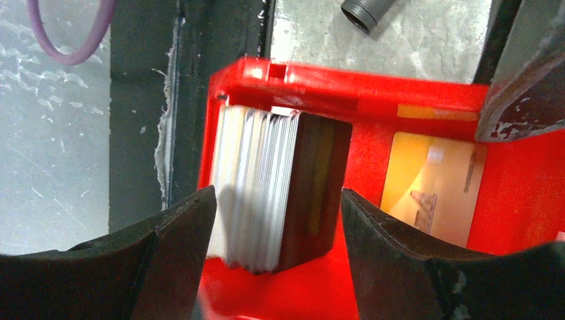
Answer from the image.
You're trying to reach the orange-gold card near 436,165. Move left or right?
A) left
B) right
B)
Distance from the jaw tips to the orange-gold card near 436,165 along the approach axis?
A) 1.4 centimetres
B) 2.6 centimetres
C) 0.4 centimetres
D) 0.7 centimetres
B)
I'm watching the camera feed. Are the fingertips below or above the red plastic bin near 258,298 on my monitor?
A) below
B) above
B)
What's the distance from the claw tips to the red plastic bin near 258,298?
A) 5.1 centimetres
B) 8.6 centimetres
A)
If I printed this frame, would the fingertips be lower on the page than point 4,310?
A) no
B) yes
A)
